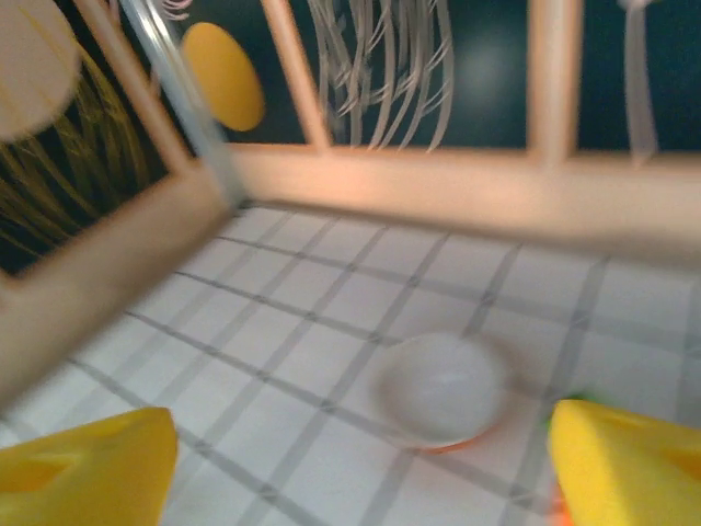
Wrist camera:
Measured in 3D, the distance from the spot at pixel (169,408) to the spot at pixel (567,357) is 0.447 m.
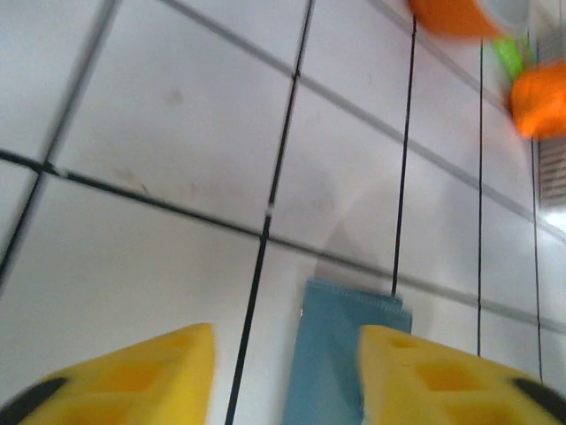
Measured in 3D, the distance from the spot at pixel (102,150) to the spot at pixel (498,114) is 0.358 m.
